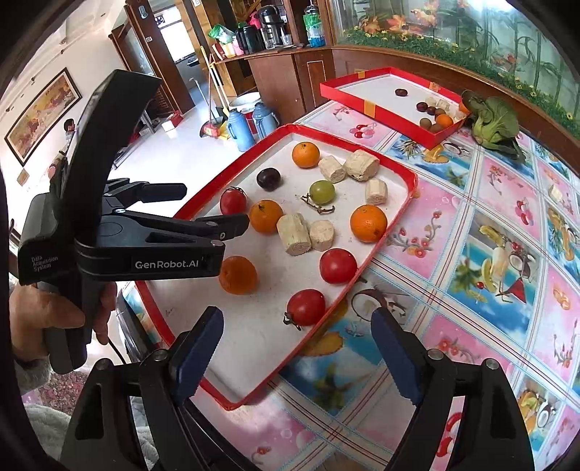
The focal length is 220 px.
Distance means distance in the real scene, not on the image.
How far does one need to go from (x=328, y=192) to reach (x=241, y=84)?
208.2 centimetres

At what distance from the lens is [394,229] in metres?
0.222

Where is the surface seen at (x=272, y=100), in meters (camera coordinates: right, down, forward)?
(-0.181, -1.126, 1.405)

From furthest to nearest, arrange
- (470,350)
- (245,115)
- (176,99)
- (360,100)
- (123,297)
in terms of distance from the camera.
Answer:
(176,99)
(245,115)
(360,100)
(123,297)
(470,350)

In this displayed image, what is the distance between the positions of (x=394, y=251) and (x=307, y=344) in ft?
0.406

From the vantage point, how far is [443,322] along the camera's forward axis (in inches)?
6.45

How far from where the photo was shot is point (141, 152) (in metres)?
2.352

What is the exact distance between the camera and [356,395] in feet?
0.495

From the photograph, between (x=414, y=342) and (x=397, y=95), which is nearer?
(x=414, y=342)

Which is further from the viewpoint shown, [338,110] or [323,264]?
[338,110]

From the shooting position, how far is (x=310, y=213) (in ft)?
0.797

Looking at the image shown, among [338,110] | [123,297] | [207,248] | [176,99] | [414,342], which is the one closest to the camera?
[414,342]

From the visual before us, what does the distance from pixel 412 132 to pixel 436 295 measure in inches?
9.95

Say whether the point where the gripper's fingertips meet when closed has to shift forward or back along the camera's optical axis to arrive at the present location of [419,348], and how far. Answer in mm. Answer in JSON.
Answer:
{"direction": "back", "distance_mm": 55}

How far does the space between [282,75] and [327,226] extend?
1473 millimetres

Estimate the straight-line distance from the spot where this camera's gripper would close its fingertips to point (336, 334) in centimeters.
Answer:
7.3

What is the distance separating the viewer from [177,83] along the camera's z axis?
2320 millimetres

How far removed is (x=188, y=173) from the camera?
5.630 ft

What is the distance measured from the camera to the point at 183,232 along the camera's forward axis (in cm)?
11.7

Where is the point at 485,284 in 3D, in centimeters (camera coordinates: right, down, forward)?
(19.7, 3.7, 16.8)

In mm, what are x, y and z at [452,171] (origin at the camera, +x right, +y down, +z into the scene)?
(224, -112, 247)

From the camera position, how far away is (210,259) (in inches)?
4.32

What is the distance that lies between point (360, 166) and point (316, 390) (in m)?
0.231

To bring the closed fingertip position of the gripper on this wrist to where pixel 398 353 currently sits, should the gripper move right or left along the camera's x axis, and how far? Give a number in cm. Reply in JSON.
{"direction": "right", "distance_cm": 4.1}

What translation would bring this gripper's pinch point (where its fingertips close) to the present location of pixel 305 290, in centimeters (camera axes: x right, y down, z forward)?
(0.7, -0.3, 5.4)

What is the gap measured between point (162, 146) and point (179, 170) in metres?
0.917

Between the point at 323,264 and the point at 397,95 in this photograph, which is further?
the point at 397,95
